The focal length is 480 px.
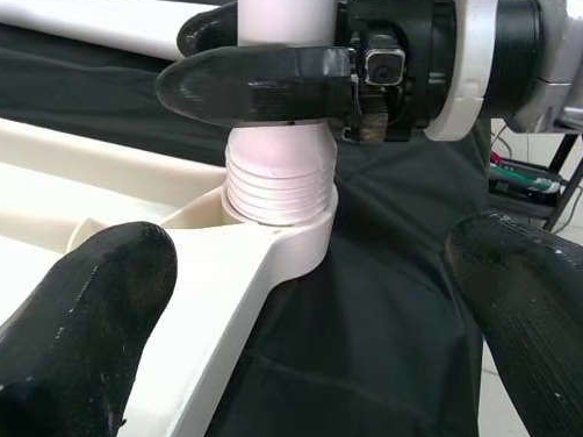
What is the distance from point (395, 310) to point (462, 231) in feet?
0.406

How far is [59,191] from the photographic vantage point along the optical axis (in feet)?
0.795

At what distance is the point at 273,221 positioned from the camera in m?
0.207

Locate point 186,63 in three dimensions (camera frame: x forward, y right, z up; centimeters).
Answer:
(15.2, -3.4, 5.1)

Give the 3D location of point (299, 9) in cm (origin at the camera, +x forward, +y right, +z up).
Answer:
(15.4, 0.2, 6.9)

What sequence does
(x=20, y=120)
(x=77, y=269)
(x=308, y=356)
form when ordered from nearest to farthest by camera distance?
1. (x=77, y=269)
2. (x=308, y=356)
3. (x=20, y=120)

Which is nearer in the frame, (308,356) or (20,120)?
(308,356)

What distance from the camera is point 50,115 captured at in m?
0.312

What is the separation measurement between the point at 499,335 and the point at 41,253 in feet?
0.678

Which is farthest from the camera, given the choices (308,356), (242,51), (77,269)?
(308,356)

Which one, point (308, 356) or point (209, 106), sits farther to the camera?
point (308, 356)

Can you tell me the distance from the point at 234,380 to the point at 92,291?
0.134 meters

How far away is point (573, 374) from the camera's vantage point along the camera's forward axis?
67 millimetres

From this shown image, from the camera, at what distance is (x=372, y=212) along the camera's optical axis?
26.2 centimetres

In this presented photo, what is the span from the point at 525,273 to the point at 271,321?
0.474 ft

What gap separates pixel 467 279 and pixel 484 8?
0.097 m

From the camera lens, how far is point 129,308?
75 millimetres

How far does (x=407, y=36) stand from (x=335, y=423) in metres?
0.140

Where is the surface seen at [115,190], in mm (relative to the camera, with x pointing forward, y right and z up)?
(245, -93, 15)

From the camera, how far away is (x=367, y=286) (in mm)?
225

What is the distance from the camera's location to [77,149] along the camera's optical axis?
239mm

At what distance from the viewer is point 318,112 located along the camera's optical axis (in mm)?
157

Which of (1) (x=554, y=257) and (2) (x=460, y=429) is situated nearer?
(1) (x=554, y=257)
